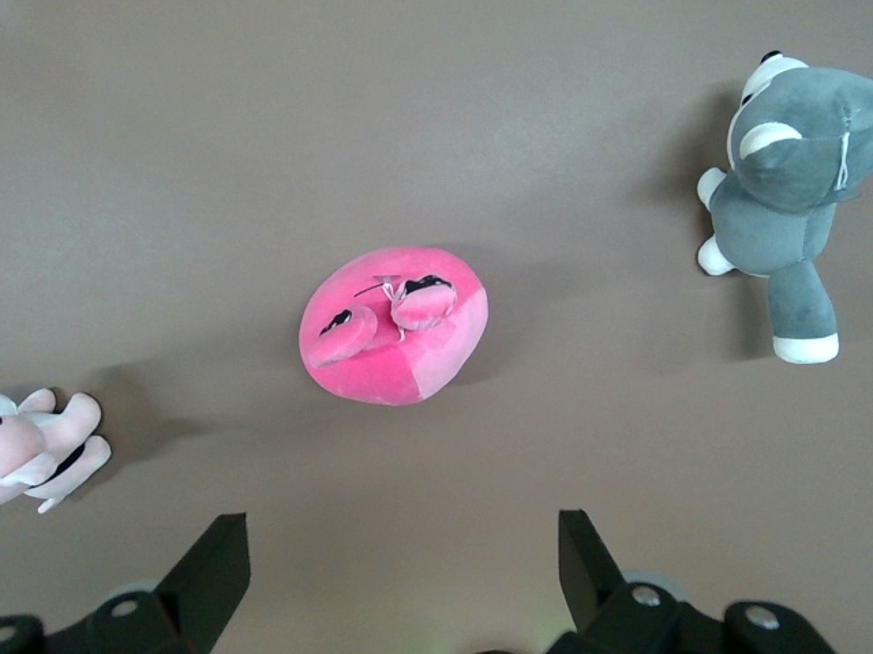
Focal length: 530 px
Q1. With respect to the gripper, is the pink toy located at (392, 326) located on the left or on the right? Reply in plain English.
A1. With the gripper as reference, the pink toy located at (392, 326) sits to the left.

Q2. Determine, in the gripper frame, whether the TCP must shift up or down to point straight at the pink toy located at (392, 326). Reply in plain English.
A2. To aim directly at the pink toy located at (392, 326), the end effector must shift, in its own frame, up.

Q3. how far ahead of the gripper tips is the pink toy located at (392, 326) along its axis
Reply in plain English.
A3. The gripper's remaining advance to be level with the pink toy located at (392, 326) is 28.4 centimeters.

